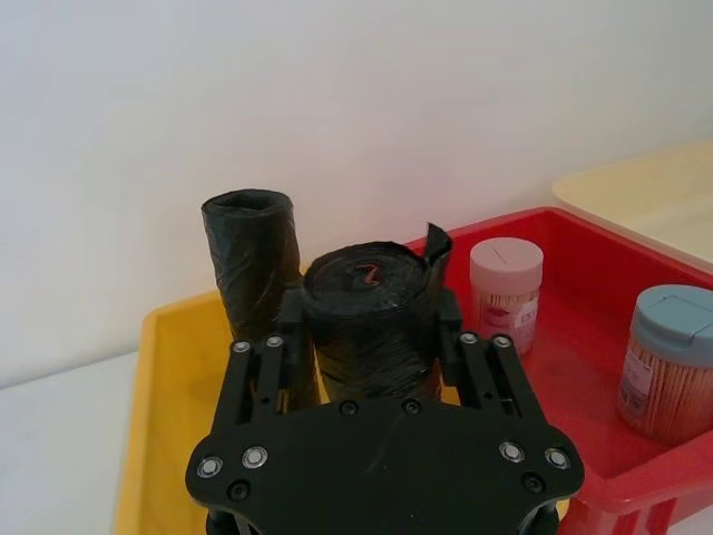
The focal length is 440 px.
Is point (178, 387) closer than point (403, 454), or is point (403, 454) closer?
point (403, 454)

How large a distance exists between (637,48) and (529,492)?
52.3 centimetres

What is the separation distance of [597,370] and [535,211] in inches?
6.59

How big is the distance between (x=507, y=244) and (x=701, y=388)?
0.491 feet

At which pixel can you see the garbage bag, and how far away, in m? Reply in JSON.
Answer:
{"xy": [369, 334], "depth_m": 0.154}

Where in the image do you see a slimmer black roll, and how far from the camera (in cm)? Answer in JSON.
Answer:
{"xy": [251, 268], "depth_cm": 23.4}

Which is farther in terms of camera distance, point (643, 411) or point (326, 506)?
point (643, 411)

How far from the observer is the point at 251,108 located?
34.0 cm

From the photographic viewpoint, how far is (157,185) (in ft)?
1.10

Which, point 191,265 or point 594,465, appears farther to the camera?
point 191,265

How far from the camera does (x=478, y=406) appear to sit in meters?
0.13

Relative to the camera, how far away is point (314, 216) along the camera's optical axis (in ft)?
1.31

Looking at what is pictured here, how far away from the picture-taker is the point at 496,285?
31.7 centimetres

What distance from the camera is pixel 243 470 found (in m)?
0.10

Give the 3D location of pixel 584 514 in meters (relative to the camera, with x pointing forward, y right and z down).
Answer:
(0.186, 0.098, 0.105)

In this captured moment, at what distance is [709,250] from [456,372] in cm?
49.9

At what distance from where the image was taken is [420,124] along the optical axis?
40.7 centimetres

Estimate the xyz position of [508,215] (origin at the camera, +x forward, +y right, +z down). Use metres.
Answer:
(0.429, 0.150, -0.053)

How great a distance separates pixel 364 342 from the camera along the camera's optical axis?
0.510ft
